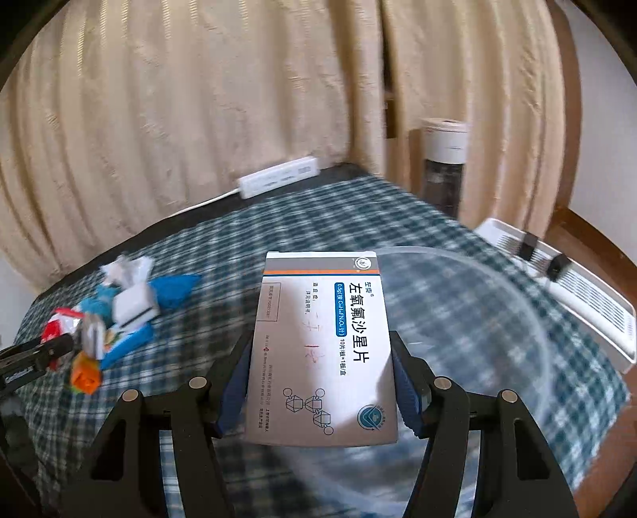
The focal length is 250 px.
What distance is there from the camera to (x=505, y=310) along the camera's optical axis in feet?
0.542

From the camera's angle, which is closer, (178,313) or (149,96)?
(178,313)

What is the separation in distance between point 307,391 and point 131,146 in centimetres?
57.0

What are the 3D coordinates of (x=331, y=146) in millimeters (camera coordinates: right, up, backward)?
(30, 296, -533)

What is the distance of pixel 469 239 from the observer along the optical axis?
273 millimetres

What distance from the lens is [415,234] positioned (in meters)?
0.300

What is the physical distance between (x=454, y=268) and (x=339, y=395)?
188mm

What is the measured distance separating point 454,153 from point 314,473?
610 millimetres

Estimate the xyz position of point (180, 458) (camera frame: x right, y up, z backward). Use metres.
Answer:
(-0.035, -0.048, -0.040)

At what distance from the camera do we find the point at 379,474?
0.113m

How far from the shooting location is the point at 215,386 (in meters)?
0.073

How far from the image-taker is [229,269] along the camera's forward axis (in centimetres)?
30.9

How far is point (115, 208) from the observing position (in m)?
0.426

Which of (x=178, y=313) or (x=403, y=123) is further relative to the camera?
(x=403, y=123)

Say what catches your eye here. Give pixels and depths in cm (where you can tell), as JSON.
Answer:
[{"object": "white-topped jar", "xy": [444, 167], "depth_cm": 49.8}, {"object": "orange block", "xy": [84, 377]}, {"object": "clear plastic bowl", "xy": [478, 319]}, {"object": "white tray", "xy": [565, 291]}, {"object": "red packet", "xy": [60, 323]}, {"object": "grey medicine box", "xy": [323, 351], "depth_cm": 10.2}]

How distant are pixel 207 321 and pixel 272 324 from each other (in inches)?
6.62

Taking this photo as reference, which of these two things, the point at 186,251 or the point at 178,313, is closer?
the point at 178,313

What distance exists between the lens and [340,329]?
0.108m
